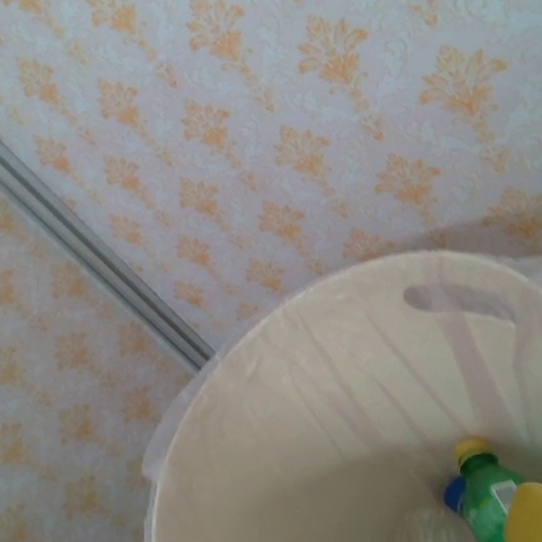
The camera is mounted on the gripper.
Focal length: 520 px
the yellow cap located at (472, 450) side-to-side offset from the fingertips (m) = 0.197 right
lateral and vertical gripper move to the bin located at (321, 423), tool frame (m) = 0.062 right, 0.201 down
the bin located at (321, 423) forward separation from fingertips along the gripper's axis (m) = 0.281
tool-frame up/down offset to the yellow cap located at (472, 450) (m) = 0.232 down
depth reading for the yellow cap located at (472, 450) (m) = 0.450
